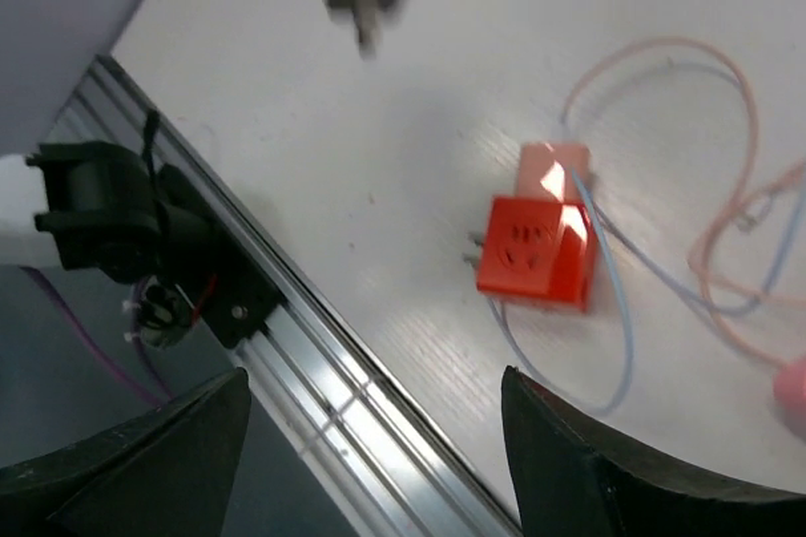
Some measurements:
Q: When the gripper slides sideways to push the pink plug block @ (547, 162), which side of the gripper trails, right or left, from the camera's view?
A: left
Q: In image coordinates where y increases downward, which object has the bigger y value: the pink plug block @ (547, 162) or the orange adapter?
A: the orange adapter
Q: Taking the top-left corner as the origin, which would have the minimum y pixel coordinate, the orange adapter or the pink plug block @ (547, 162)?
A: the pink plug block
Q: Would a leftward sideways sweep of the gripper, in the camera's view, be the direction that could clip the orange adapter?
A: no
